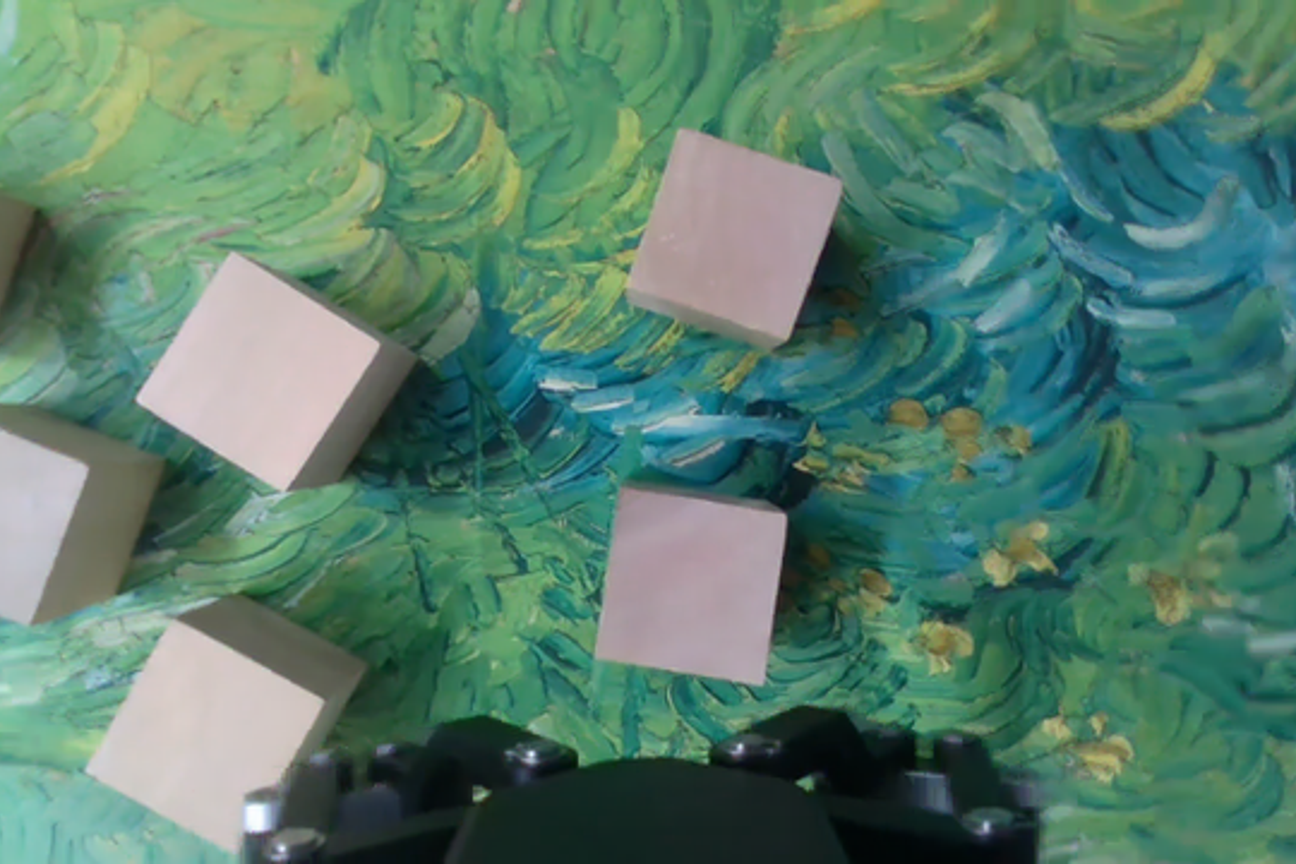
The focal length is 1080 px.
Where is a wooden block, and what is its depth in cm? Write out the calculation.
Location: (279, 375)
Endpoints: (187, 322), (365, 435)
Apparent span = √((365 - 187)² + (435 - 322)²) = 211 px
Actual span ≈ 7.3 cm
Distance from the camera = focal length × actual span / apparent span = 1080 × 7.3 / 211 = 37.4 cm
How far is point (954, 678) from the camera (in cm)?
42.6
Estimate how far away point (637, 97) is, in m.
0.42
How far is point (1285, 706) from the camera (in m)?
0.43
